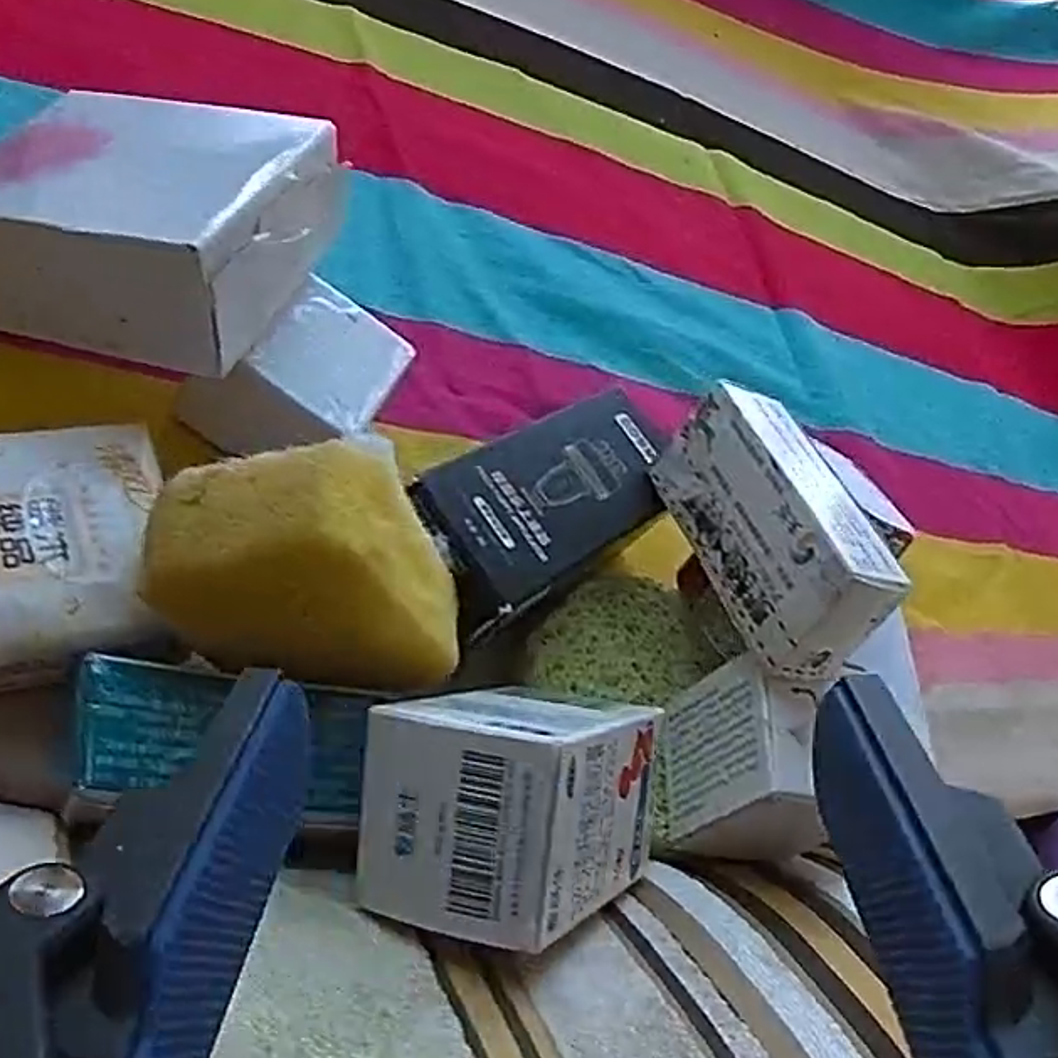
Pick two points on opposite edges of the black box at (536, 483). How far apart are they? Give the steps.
True size ≈ 4.0 cm
Edge pixels: (512, 432), (581, 576)
Size in pixels = √((581 − 512)² + (576 − 432)²) = 160 px
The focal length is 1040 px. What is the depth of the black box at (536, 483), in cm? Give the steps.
Distance from the camera = focal length × true size ÷ size in pixels = 1040 × 4.0 ÷ 160 = 26.0 cm
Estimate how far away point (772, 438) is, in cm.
25.6
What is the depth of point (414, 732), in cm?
18.2
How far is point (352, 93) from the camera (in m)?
0.379
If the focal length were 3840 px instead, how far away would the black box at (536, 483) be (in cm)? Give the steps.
Distance from the camera = focal length × true size ÷ size in pixels = 3840 × 4.0 ÷ 160 = 96.0 cm
